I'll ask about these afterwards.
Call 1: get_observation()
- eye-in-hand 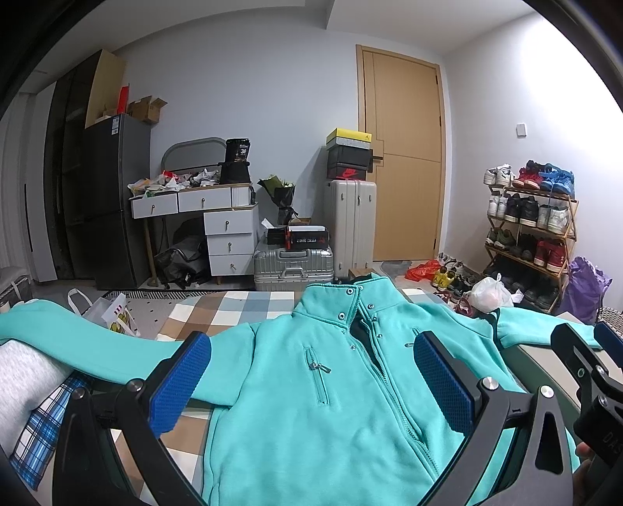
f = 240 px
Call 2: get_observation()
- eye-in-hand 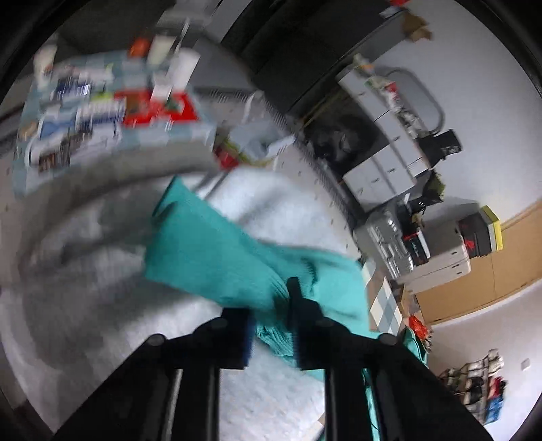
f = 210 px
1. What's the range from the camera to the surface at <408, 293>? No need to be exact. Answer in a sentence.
The camera sees the surface at <408, 293> at a depth of 135 cm.
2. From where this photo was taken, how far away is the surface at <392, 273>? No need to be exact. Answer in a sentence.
Relative to the camera, the surface at <392, 273> sits at a depth of 119 cm.
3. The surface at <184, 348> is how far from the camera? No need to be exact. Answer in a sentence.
The surface at <184, 348> lies at roughly 6 cm from the camera.
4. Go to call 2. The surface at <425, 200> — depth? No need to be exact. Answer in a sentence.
The camera sees the surface at <425, 200> at a depth of 129 cm.
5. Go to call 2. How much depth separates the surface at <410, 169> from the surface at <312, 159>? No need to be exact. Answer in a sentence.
The depth of the surface at <312, 159> exceeds that of the surface at <410, 169> by 44 cm.
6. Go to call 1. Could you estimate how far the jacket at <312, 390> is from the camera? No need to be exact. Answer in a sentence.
The distance from the camera to the jacket at <312, 390> is 30 cm.
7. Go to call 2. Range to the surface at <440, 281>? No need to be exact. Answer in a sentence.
Relative to the camera, the surface at <440, 281> sits at a depth of 116 cm.
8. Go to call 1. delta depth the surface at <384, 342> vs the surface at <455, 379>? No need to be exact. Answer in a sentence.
The offset in depth of the surface at <384, 342> relative to the surface at <455, 379> is 34 cm.
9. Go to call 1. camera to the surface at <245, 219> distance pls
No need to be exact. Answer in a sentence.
The surface at <245, 219> has a depth from the camera of 144 cm.
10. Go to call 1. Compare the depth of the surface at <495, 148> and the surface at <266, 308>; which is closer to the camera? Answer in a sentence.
Weighing the surface at <495, 148> against the surface at <266, 308> for camera distance, the nearer is the surface at <266, 308>.
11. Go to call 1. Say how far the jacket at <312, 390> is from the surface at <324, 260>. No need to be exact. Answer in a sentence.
The segment joining the jacket at <312, 390> and the surface at <324, 260> has a length of 104 cm.
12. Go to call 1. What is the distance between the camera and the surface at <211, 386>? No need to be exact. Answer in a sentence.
The photo places the surface at <211, 386> at a depth of 28 cm.
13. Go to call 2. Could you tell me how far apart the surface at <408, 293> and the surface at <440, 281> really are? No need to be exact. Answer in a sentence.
As the crow flies, the surface at <408, 293> to the surface at <440, 281> is 29 cm.
